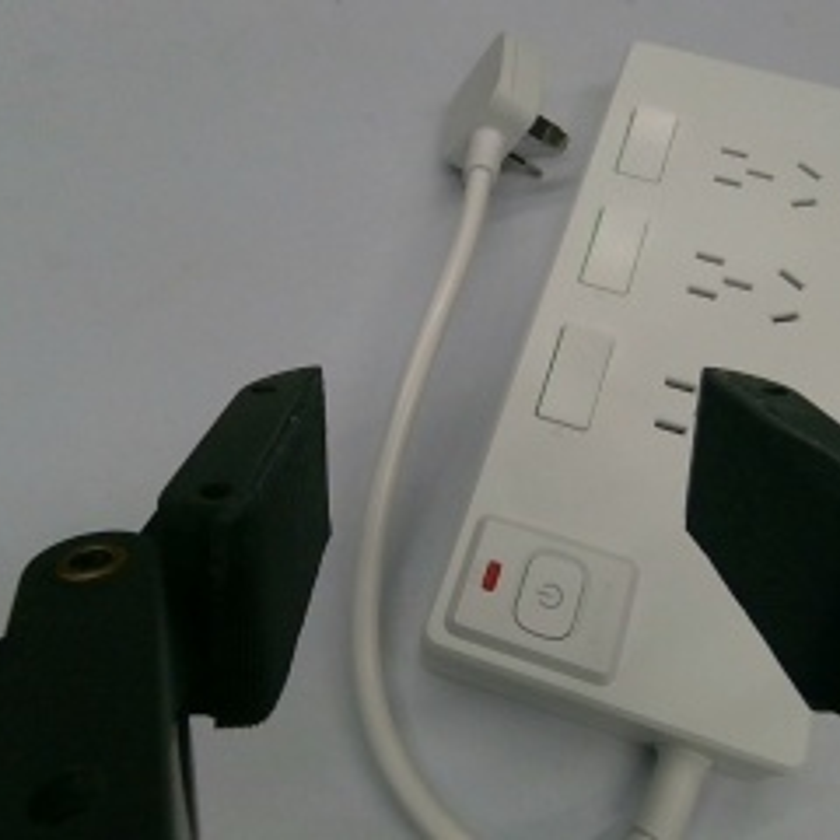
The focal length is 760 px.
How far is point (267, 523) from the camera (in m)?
0.078
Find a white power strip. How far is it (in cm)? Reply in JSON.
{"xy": [705, 274], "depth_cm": 21.4}
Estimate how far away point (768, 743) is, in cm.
15.9
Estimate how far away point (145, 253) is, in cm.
24.6
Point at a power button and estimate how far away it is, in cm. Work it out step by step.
Pixel: (551, 589)
Endpoints: (537, 635), (563, 559)
Size in the image = √((563 − 537)² + (635 − 559)²) = 80 px
Actual size ≈ 1.8 cm
Depth = focal length × actual size / size in the image = 760 × 1.8 / 80 = 17.1 cm
